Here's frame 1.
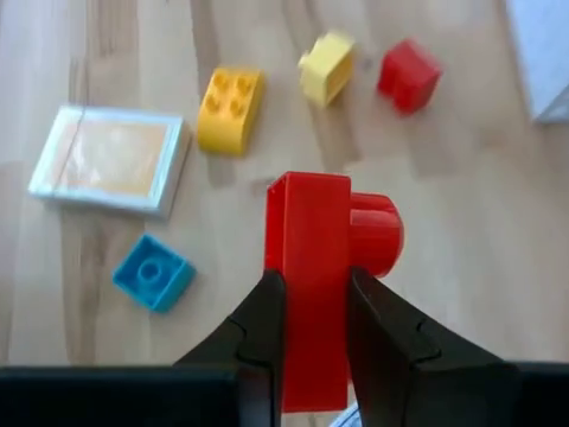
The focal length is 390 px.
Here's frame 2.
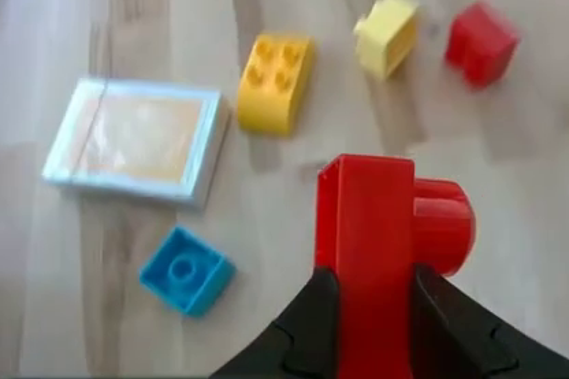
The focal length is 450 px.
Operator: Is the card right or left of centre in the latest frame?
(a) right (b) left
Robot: b
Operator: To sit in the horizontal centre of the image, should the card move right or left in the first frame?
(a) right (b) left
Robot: a
